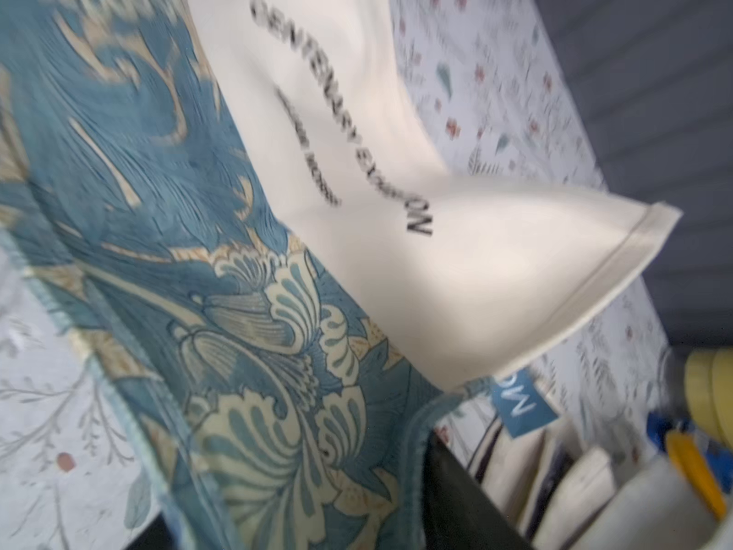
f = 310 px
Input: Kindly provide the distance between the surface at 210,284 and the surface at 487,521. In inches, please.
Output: Somewhere around 5 in.
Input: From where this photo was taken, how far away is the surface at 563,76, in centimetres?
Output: The depth is 43 cm.
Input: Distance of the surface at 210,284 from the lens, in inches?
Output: Around 6 in.
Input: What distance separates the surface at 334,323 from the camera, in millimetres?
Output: It's about 176 mm away.
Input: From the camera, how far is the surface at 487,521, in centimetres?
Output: Around 6 cm.
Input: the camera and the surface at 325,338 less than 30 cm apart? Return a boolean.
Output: true
